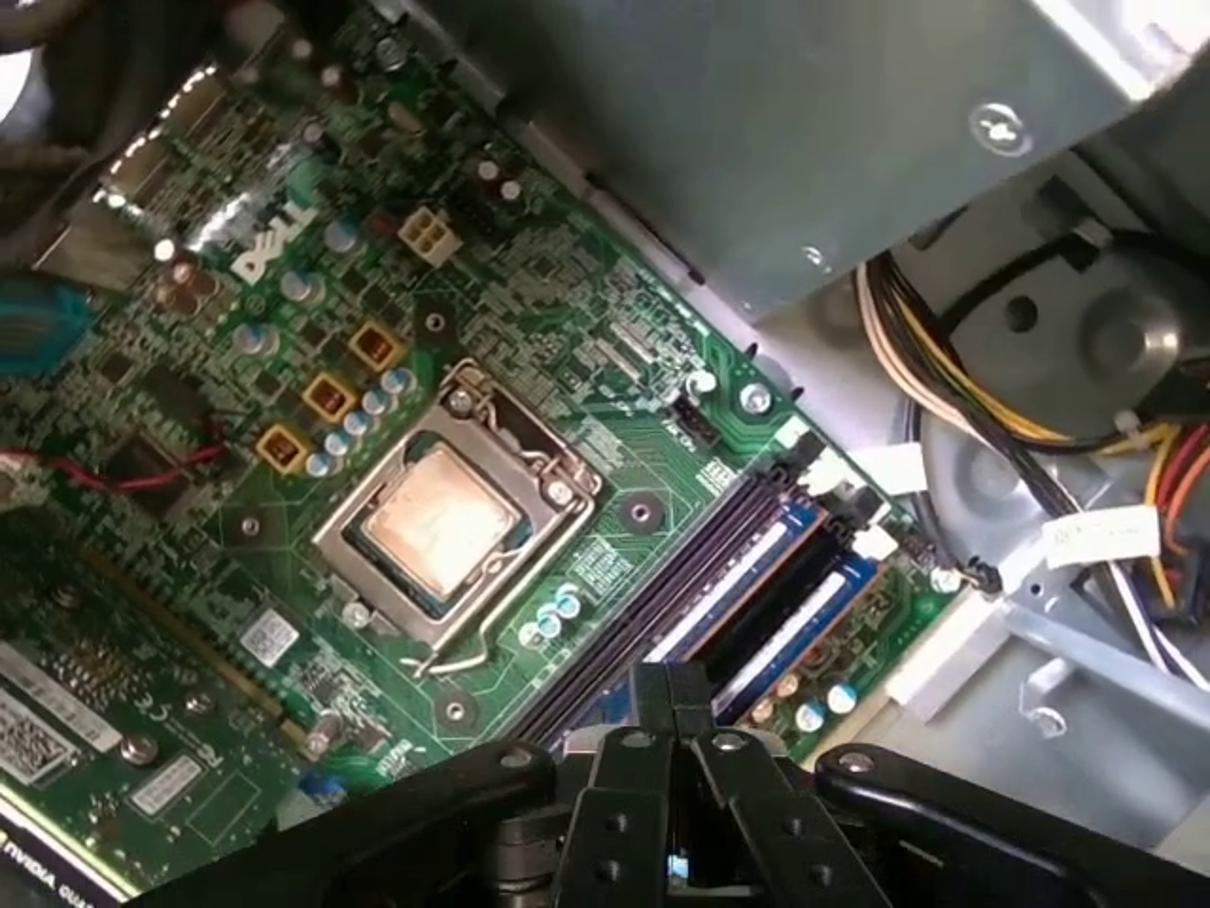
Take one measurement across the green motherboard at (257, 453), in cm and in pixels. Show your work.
Physical size ≈ 16.0 cm
Opposite edges: (98, 294), (519, 715)
Size in pixels = √((519 − 98)² + (715 − 294)²) = 595 px
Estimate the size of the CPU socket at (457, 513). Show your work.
Physical size ≈ 6.6 cm
Opposite edges: (375, 608), (539, 422)
Size in pixels = √((539 − 375)² + (608 − 422)²) = 248 px
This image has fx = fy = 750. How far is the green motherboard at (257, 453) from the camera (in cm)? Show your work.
Depth = focal length × physical size / size in pixels = 750 × 16.0 / 595 = 20.2 cm
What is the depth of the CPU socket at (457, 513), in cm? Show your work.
Depth = focal length × physical size / size in pixels = 750 × 6.6 / 248 = 20.0 cm
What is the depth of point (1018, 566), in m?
0.212
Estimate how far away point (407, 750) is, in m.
0.206
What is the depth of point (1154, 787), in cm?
22.7
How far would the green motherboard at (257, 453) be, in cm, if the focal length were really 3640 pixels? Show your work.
Depth = focal length × physical size / size in pixels = 3640 × 16.0 / 595 = 97.9 cm
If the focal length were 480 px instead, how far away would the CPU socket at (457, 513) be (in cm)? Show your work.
Depth = focal length × physical size / size in pixels = 480 × 6.6 / 248 = 12.8 cm
